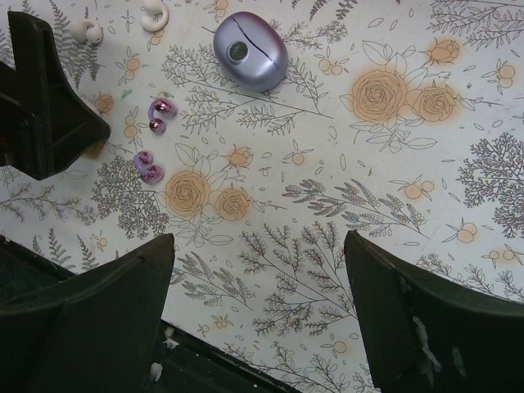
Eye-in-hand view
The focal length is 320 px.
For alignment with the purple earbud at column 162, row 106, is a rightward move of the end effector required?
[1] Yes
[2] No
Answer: [2]
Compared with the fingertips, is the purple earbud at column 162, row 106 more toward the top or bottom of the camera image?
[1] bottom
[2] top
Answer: [2]
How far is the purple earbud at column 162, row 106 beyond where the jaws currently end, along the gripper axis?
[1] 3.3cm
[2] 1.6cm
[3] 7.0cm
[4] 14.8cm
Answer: [4]
